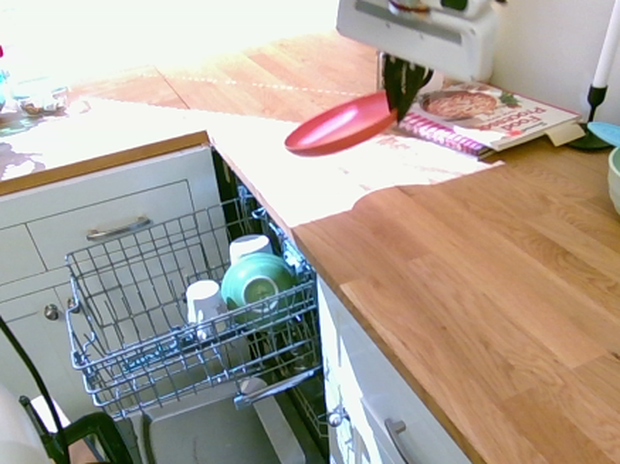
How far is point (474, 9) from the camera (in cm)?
56.6
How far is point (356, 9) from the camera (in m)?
0.667
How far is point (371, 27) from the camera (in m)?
0.671
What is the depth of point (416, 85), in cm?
69.7
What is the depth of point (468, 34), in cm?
59.8
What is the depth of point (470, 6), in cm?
56.7
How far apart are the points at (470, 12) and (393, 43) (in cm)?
11.4
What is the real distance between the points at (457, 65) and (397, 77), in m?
0.089
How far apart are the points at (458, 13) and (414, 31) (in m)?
0.069
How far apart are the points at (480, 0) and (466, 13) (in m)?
0.018
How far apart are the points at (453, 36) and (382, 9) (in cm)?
9.4
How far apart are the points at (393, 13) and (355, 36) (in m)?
0.064
